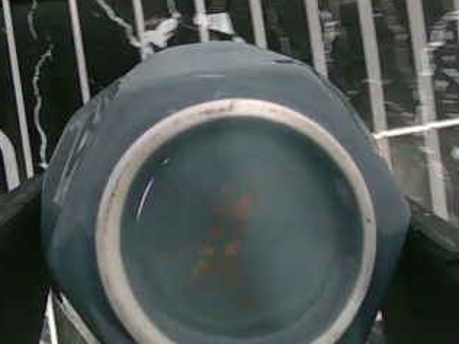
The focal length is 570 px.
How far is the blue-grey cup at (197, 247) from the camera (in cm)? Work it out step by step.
Real span ≈ 5.7 cm
Opposite edges: (83, 320), (369, 138)
Span in pixels = √((369 - 83)² + (320 - 138)²) = 339 px
Depth = focal length × real span / span in pixels = 570 × 5.7 / 339 = 9.6 cm
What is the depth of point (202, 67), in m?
0.100
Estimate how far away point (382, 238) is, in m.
0.099
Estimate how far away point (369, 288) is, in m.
0.096
